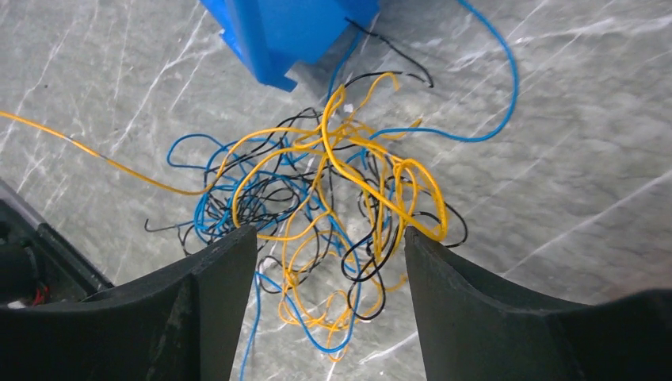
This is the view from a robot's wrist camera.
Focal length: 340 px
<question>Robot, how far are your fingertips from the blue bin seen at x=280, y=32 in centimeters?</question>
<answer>10.4</answer>
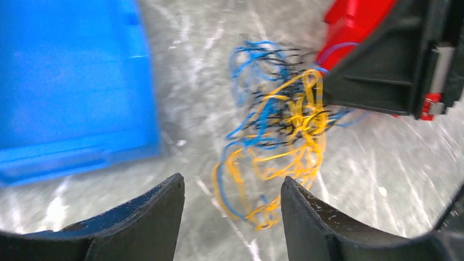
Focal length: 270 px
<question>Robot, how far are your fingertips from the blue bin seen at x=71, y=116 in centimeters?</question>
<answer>19.0</answer>
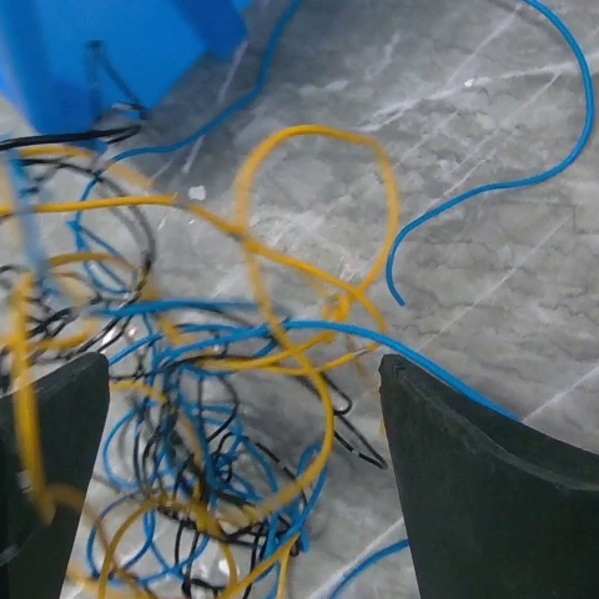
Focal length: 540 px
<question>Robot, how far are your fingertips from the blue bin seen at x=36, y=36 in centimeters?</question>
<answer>10.2</answer>
